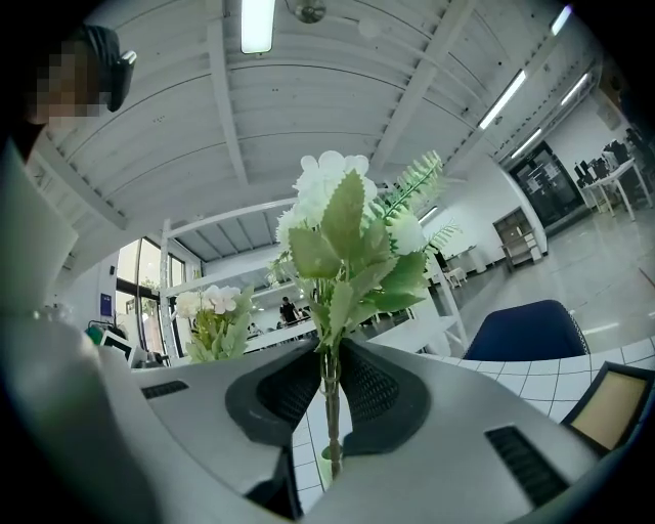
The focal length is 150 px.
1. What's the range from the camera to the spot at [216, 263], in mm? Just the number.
1372
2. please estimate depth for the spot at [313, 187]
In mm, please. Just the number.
105
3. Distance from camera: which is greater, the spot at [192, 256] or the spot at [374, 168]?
spot at [374, 168]
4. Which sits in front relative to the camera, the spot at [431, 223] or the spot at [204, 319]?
spot at [204, 319]
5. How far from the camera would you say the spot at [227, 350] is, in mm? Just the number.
198
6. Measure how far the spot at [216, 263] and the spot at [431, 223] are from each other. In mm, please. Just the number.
5494
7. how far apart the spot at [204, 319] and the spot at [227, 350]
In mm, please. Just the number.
60
